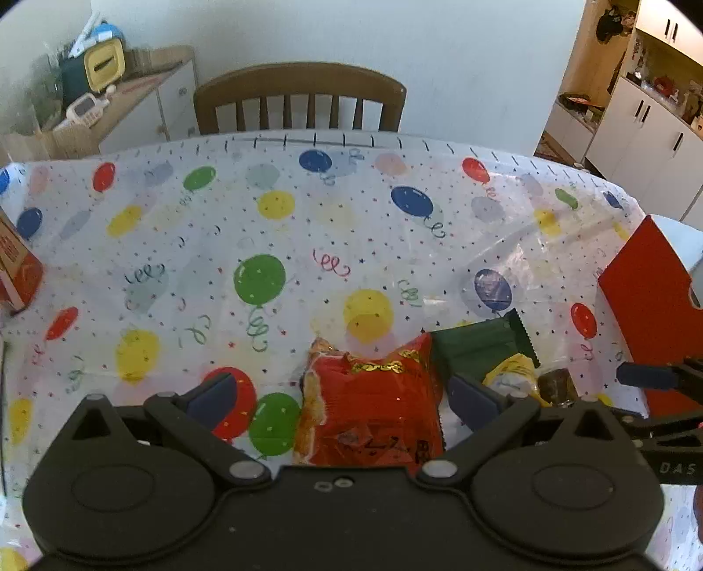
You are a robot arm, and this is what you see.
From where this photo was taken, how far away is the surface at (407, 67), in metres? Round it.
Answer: It's 0.82 m away.
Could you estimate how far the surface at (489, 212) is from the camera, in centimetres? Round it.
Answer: The depth is 33 cm.
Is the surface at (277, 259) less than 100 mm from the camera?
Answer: Nope
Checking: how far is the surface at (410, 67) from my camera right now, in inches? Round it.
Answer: Close to 32 in.
